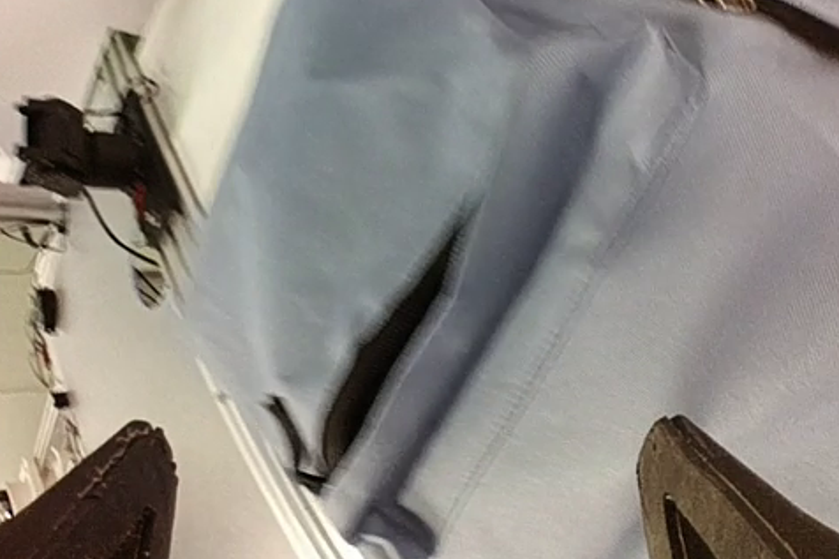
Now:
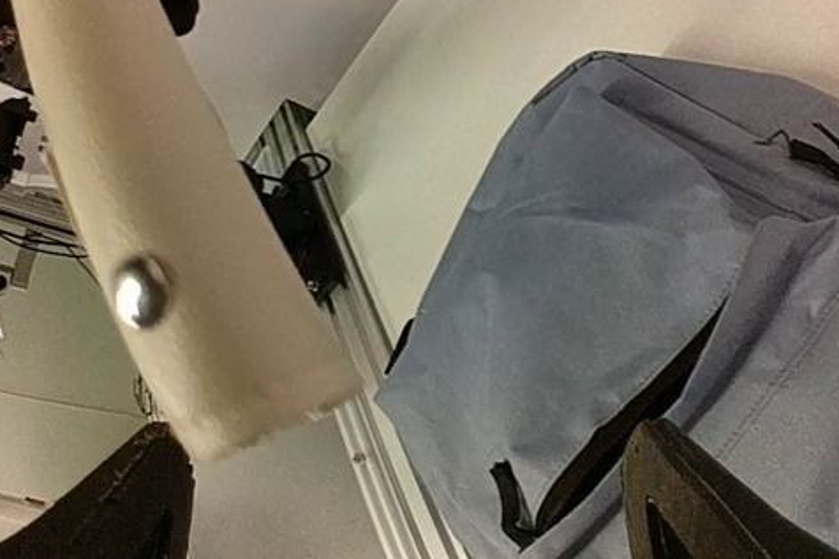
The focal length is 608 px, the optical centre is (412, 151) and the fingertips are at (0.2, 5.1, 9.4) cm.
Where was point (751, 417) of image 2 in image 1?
[575, 312]
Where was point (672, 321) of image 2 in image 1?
[437, 194]
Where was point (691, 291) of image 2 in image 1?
[458, 151]
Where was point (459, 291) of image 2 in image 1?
[227, 196]
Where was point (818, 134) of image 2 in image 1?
out of view
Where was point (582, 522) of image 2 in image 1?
[376, 466]
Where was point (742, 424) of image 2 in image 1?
[565, 322]
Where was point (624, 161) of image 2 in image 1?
[383, 7]
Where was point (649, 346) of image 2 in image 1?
[412, 230]
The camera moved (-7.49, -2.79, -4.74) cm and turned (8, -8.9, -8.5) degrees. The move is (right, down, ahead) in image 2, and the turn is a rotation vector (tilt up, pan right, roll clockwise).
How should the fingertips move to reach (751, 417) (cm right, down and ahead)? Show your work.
Match in image 1: (575, 312)
Lens distortion: too large to triangulate
Estimated depth ≈ 21.5 cm
Right of the camera ≈ 14.5 cm
Down from the camera ≈ 11.3 cm
Offset = (right, down, depth) − fingertips = (14.5, 11.3, 21.5) − (0.2, 5.1, 9.4) = (14.3, 6.2, 12.1) cm
Between the fingers? no
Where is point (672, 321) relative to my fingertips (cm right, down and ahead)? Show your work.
Match in image 1: (437, 194)
Lens distortion: too large to triangulate
Estimated depth ≈ 23.2 cm
Right of the camera ≈ 10.9 cm
Down from the camera ≈ 7.1 cm
Offset = (right, down, depth) − fingertips = (10.9, 7.1, 23.2) − (0.2, 5.1, 9.4) = (10.7, 2.0, 13.8) cm
Between the fingers? no
